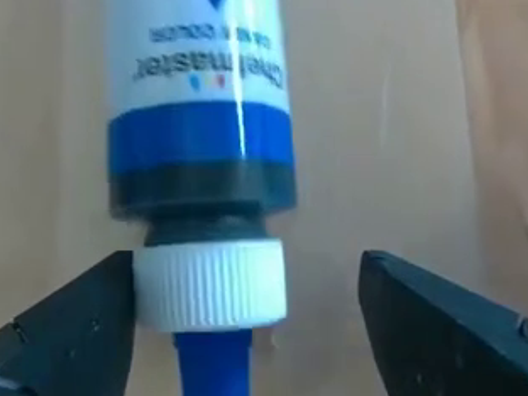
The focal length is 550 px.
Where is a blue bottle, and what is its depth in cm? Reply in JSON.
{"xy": [202, 149], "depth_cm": 9.0}
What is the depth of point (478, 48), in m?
0.122
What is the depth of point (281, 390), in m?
0.113
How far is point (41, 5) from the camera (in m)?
0.133
